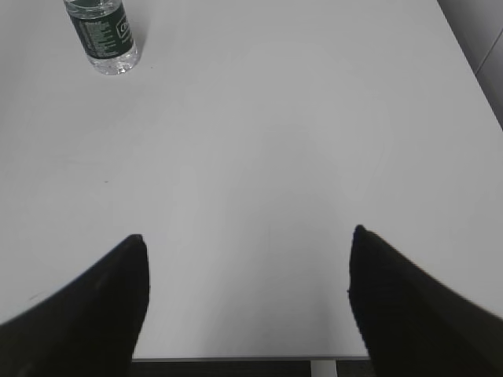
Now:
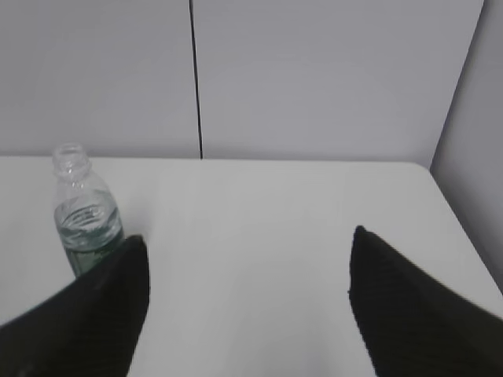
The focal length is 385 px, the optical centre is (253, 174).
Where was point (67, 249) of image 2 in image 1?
[74, 18]
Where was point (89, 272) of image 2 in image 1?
on the gripper
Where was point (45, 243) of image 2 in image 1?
[52, 35]
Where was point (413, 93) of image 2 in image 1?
out of view
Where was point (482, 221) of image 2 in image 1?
[465, 15]
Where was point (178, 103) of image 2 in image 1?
out of view
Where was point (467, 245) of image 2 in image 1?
[445, 33]
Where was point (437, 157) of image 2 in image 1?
out of view
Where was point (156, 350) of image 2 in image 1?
[165, 110]
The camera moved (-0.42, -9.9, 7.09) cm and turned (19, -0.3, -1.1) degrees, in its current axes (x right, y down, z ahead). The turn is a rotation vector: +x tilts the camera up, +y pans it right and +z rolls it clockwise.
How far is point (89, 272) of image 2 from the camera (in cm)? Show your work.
Same point in image 1: it moves with the camera, so can't triangulate
Depth ~ 9.4 cm
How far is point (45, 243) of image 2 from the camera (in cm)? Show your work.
Same point in image 1: (52, 35)
Lens distortion: small
With the camera's turn undone = (52, 35) rotated by (-19, 0.3, 1.1) degrees = (68, 165)
Shift in y = 165 - 243 = -78 px
Pixels from centre = 165 - 174 = -9 px
Depth = (focal length * move down - pixels from centre * move ahead) / shift = (385 * (-9.9) - (-9) * 7.09) / (-78) = (-3811.5 - (-63.81)) / (-78) = -3747.69 / (-78) = 48.0 cm
